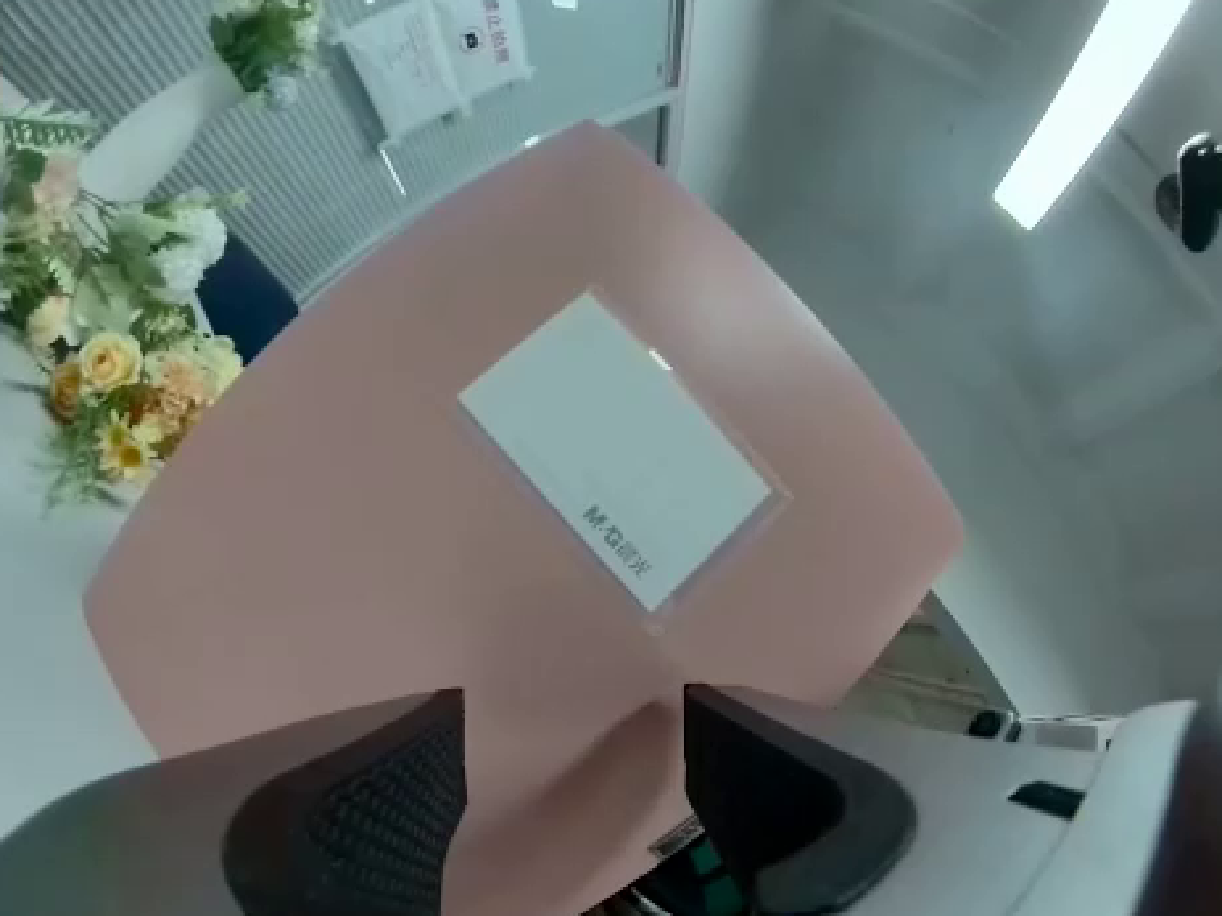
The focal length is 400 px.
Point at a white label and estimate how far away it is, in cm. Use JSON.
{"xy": [616, 447], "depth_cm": 11.9}
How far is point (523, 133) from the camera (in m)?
1.000
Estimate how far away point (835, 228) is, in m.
1.820
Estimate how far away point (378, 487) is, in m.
0.114
